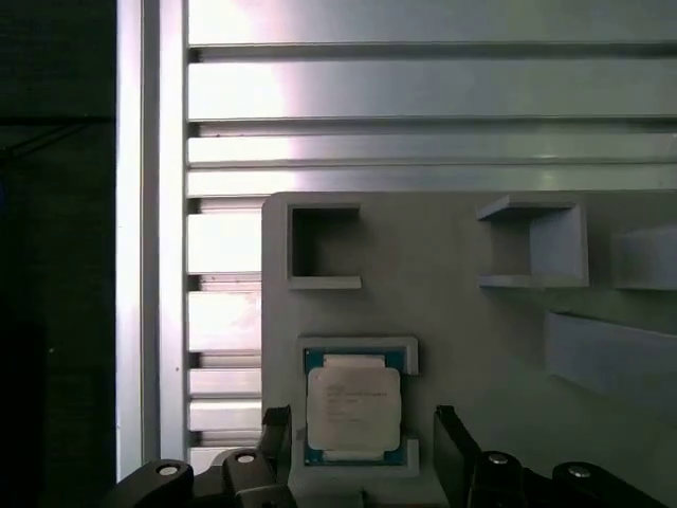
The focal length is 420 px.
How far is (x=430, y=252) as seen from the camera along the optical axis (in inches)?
8.30

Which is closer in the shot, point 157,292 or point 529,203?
point 529,203

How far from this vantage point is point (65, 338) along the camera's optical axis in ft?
3.43

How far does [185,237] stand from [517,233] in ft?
0.56

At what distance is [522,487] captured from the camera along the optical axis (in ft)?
0.33

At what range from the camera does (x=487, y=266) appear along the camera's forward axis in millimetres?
210

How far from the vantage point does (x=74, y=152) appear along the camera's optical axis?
41.95 inches

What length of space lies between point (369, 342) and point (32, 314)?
116.1cm

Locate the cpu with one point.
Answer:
(352, 407)

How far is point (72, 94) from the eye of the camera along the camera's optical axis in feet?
3.52

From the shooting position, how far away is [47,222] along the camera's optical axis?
3.479ft

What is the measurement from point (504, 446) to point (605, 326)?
82 mm

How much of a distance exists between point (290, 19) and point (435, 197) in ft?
0.40

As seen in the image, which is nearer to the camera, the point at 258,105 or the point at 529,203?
the point at 529,203

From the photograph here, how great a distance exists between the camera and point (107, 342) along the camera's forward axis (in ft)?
3.43

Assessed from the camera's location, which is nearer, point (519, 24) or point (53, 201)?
point (519, 24)

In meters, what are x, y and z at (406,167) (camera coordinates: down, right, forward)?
(-0.047, 0.037, 0.219)

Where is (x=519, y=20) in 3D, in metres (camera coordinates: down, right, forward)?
(-0.126, 0.097, 0.220)
